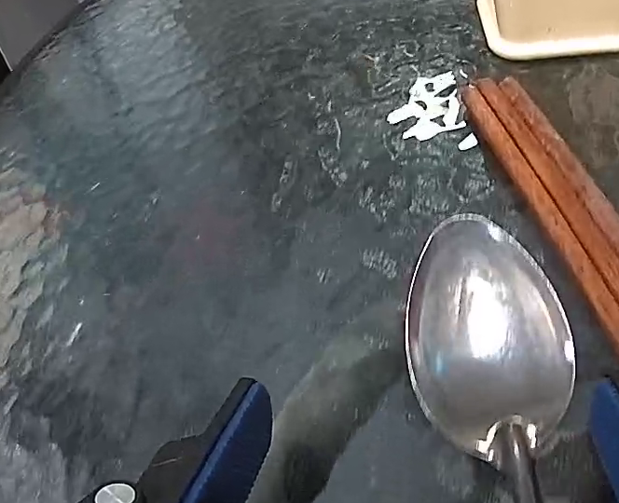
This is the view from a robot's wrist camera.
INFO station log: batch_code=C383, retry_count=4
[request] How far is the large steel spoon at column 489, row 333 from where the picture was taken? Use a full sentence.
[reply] The estimated depth of the large steel spoon at column 489, row 333 from the camera is 4.5 inches.
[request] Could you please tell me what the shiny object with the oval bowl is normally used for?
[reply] Scooping, stirring or eating food
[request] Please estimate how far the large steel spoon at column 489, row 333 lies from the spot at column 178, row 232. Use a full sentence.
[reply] The distance of the large steel spoon at column 489, row 333 from the spot at column 178, row 232 is about 4.7 inches.
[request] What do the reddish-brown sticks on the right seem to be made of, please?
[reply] Wood
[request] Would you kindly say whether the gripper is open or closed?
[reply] The gripper is open.
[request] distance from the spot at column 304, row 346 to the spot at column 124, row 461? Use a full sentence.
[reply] The spot at column 304, row 346 and the spot at column 124, row 461 are 2.4 inches apart.
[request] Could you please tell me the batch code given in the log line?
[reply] The batch code is C383.
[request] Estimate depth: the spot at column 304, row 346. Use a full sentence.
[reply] From the lens, the spot at column 304, row 346 is about 6.0 inches away.
